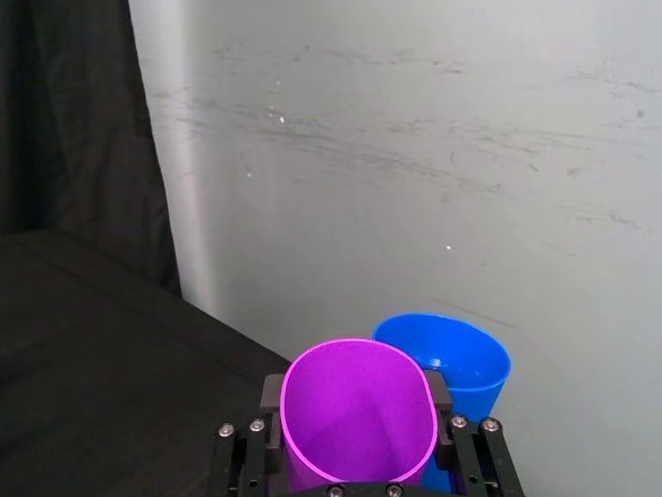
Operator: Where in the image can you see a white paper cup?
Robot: I don't see any white paper cup in this image.
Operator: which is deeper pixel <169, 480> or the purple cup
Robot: Pixel <169, 480> is farther.
